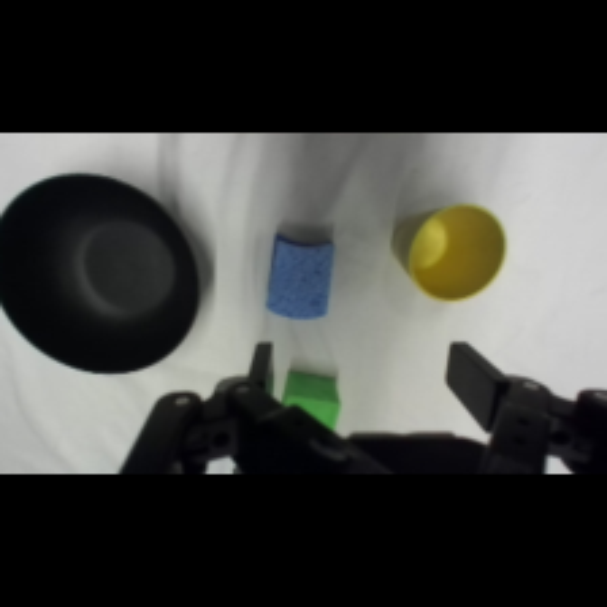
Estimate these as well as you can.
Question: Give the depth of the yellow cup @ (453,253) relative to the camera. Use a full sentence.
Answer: Looking through the camera, the yellow cup @ (453,253) is about 32.3 cm away.

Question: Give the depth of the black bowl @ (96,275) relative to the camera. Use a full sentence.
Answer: Looking through the camera, the black bowl @ (96,275) is about 33.4 cm away.

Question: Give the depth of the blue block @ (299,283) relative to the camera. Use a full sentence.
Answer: Looking through the camera, the blue block @ (299,283) is about 30.6 cm away.

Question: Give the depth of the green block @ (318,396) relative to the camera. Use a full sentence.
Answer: Looking through the camera, the green block @ (318,396) is about 33.8 cm away.

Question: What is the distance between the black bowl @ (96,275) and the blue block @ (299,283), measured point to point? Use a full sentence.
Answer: A string stretched from the black bowl @ (96,275) to the blue block @ (299,283) would measure 21.0 cm.

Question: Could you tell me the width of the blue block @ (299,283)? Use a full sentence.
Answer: The width of the blue block @ (299,283) is 5.5 cm.

